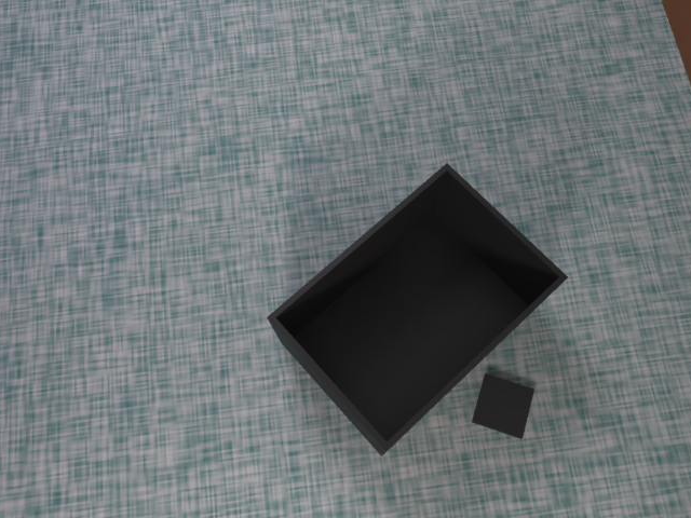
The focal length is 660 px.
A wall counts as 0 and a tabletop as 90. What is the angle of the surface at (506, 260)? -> 0 degrees
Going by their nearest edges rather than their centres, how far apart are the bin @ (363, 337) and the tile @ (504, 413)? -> 11 mm
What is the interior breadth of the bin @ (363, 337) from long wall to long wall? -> 133 mm
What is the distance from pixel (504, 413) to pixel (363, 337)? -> 150 mm
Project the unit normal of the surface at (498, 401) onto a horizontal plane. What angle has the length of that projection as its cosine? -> 90 degrees
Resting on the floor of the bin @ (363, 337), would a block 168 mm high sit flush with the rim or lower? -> No
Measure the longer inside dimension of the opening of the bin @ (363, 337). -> 198 mm
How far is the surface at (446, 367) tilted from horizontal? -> 0 degrees
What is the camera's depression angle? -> 71 degrees
